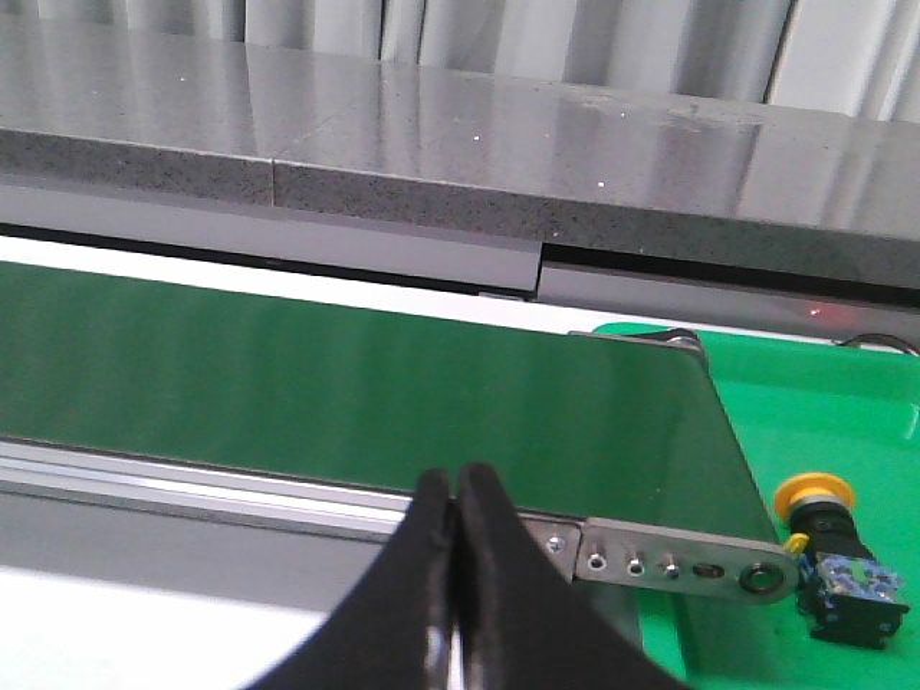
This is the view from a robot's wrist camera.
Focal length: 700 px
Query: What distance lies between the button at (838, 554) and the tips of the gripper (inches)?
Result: 10.2 in.
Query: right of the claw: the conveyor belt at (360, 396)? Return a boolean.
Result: False
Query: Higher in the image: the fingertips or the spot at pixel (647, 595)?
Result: The fingertips.
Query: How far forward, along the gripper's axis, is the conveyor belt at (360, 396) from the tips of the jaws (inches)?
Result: 7.5 in.
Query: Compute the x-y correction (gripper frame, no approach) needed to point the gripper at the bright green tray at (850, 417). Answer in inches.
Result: Right: 9.8 in, then down: 5.5 in.
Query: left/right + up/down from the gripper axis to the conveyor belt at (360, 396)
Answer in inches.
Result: Left: 1.8 in, then down: 2.7 in.
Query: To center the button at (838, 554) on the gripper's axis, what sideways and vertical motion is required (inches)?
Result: Right: 6.5 in, then down: 5.1 in.
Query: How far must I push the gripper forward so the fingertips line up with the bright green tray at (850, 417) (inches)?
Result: 11.9 in.
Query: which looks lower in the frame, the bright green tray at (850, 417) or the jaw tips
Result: The jaw tips.
